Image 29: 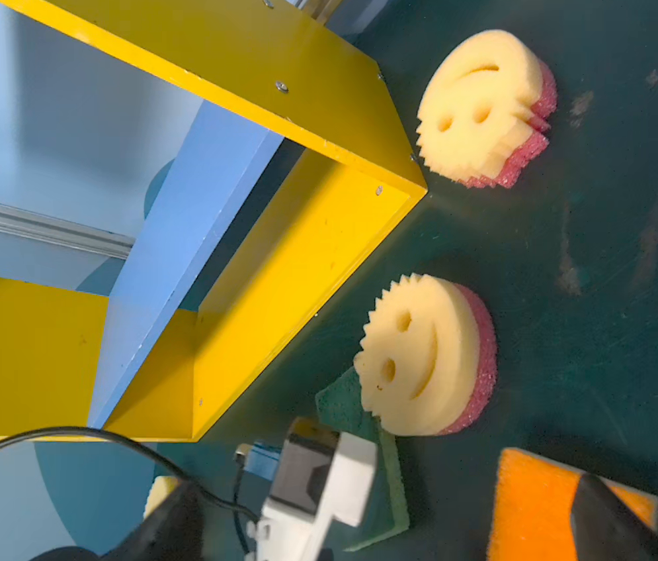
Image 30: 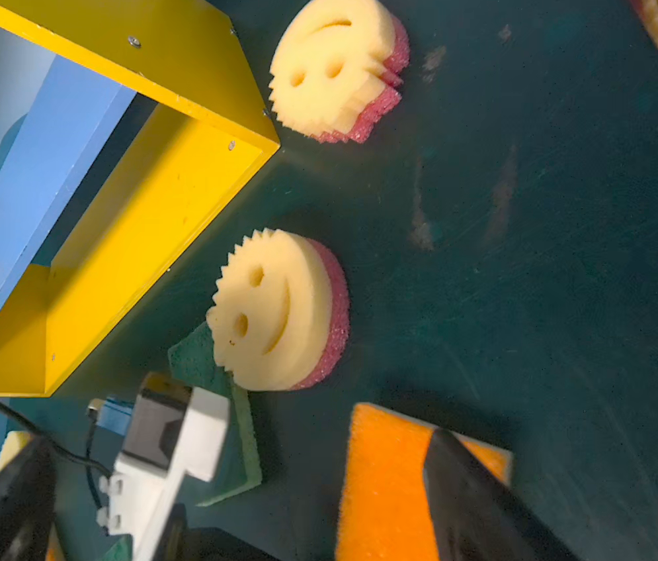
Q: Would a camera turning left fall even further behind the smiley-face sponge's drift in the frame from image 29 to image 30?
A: No
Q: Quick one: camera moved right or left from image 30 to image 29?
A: Left
